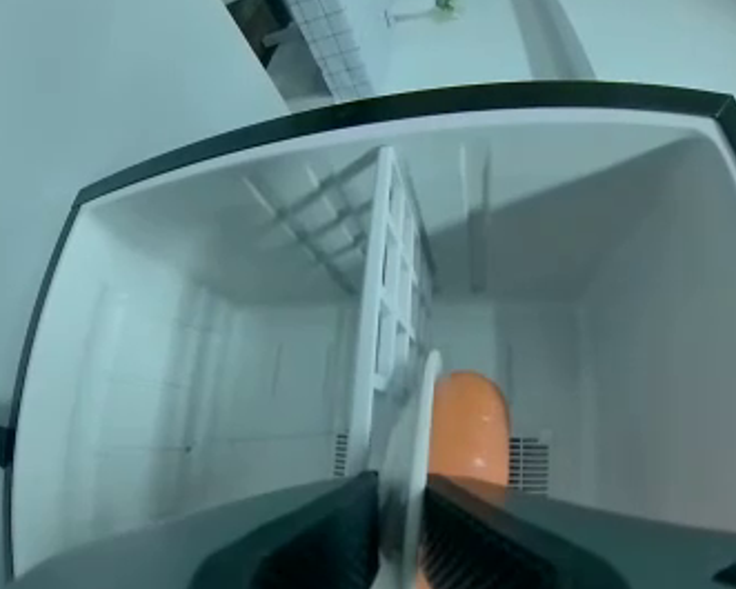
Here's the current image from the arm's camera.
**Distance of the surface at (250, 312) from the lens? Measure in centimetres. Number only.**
39.2

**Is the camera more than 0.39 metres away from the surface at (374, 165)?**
No

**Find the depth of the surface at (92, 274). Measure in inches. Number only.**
9.3

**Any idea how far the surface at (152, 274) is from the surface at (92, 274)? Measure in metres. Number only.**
0.059

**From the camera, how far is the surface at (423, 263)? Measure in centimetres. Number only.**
23.7

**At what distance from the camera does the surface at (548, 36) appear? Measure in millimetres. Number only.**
1119

